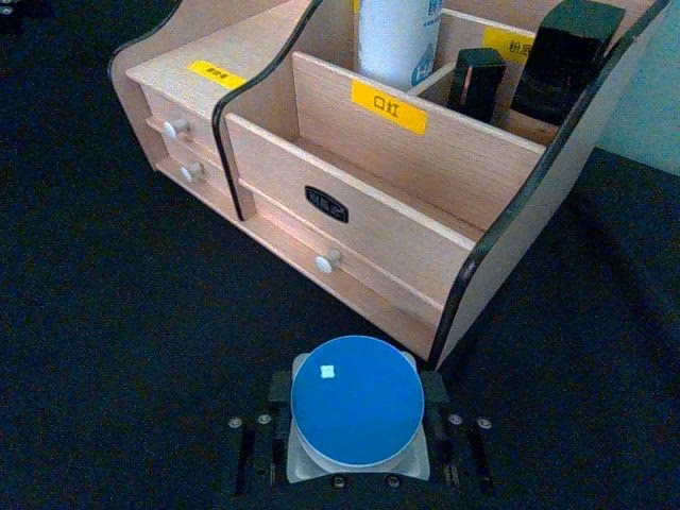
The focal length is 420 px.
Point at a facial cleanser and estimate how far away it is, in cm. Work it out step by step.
Location: (395, 36)
Edge pixels: (354, 45), (436, 45)
Size in pixels = 436 - 354 = 82 px
Physical size ~ 4.5 cm
Depth = focal length * physical size / size in pixels = 420 * 4.5 / 82 = 23.0 cm
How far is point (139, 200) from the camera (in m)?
0.325
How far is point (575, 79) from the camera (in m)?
0.177
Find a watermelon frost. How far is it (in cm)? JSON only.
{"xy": [358, 396], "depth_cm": 14.3}
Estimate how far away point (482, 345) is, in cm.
24.1
